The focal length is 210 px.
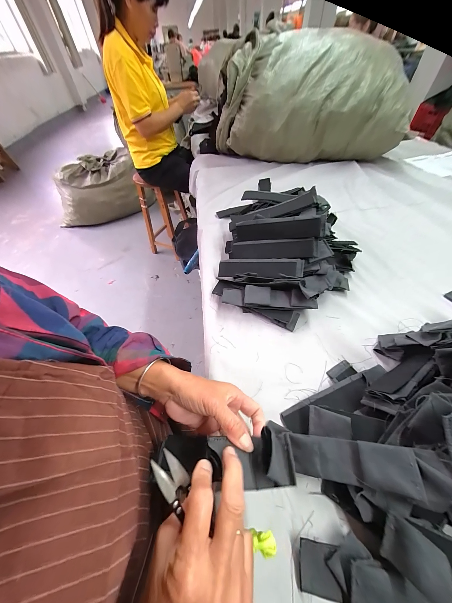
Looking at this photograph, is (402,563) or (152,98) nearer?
(402,563)

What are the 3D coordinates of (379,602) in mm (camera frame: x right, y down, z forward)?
(158, 308, 212)

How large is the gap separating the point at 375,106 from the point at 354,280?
0.863 m

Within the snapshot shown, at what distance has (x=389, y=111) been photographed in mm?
827

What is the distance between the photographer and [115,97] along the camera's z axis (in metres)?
1.013

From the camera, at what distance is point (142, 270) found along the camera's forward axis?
171.4 centimetres

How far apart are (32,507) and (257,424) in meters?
0.209

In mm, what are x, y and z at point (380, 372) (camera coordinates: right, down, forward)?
(266, 122, 357)

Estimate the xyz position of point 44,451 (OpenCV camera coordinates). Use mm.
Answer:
(-117, 97, 134)

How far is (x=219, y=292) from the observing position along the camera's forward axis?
482 millimetres

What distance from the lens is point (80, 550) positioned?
13.4cm

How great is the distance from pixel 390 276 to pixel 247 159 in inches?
34.15

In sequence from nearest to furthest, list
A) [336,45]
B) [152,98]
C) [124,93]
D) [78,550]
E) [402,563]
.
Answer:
[78,550] → [402,563] → [336,45] → [124,93] → [152,98]

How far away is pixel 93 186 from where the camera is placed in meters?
1.966

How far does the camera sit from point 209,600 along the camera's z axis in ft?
0.437

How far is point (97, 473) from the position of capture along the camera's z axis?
0.155 m

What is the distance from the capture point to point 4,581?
0.111 meters

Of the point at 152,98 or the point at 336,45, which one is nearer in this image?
the point at 336,45

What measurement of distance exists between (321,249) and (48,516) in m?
0.541

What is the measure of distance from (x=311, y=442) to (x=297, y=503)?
78 millimetres

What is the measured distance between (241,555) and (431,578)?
0.195 m

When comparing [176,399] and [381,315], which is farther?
[381,315]

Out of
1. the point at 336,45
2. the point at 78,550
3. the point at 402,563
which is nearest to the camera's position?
the point at 78,550
